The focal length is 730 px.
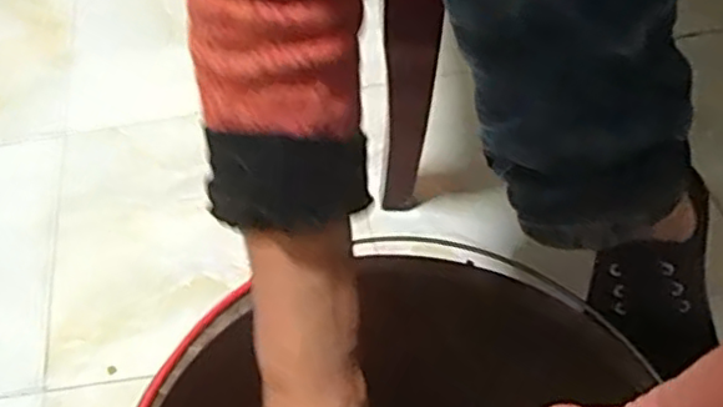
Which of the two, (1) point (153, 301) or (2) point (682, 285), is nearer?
(2) point (682, 285)

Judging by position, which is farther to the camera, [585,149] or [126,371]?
[126,371]

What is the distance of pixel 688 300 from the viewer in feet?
1.822

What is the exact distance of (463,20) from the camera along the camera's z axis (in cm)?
41.3

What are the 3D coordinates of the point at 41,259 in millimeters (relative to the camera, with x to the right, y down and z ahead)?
(-302, 53, 644)

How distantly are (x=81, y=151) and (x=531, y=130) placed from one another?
46.7 cm

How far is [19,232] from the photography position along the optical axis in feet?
2.172

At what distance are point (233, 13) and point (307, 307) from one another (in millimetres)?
126

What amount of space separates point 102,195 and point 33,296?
129 millimetres

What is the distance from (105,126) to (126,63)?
0.104 metres

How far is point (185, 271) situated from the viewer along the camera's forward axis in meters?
0.655

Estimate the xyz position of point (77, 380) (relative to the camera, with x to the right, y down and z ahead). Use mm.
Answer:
(-237, 148, 579)

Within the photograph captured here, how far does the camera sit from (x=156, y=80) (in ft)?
2.653

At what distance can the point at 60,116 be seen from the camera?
0.759 meters

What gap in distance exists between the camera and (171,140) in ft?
2.485

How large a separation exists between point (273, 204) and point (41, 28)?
73.0 cm

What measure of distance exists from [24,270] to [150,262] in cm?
11.8

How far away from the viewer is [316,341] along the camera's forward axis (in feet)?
1.018

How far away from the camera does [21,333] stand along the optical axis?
596 millimetres

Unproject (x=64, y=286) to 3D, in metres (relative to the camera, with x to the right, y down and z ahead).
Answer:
(-0.272, 0.076, 0.628)
